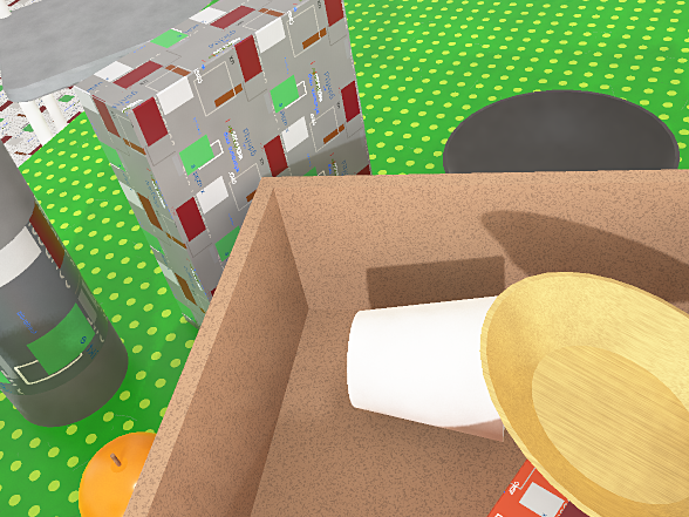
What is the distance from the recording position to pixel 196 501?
340mm

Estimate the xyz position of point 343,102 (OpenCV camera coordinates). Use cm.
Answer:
(-0.1, -10.8, 48.4)

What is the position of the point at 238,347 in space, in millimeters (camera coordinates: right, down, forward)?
(-60, 50, 390)

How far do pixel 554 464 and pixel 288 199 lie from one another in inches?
9.29

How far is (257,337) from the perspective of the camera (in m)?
0.418

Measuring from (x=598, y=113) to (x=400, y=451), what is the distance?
1.130 ft

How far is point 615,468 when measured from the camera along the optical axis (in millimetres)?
300

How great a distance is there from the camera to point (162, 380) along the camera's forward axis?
1.649ft

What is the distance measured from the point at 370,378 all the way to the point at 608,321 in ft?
0.422

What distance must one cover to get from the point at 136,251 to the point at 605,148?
409 millimetres

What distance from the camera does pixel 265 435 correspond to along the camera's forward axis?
435 millimetres

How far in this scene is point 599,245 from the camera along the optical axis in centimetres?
42.9

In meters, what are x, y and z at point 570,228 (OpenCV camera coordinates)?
(0.133, -0.018, 0.423)

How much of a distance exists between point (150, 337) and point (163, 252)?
3.74 inches

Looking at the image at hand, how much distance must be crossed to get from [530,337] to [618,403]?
48 mm

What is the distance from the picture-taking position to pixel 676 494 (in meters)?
0.299

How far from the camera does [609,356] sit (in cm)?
34.8

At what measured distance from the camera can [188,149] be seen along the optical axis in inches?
15.79
